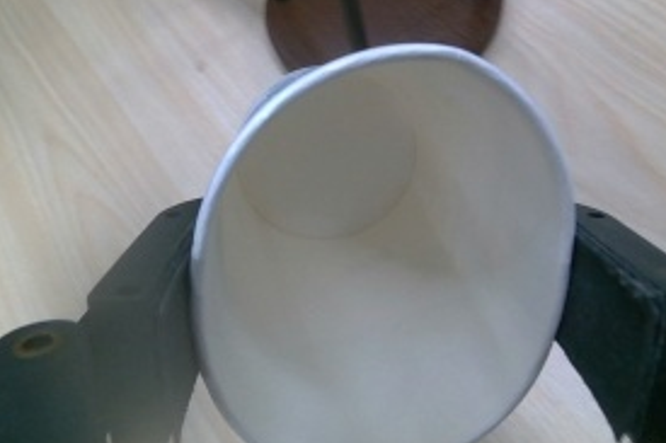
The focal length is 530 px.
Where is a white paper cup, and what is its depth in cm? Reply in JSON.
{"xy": [381, 248], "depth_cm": 14.8}
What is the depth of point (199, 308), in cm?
7.7
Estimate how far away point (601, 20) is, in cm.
21.8
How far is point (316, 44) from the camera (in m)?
0.230
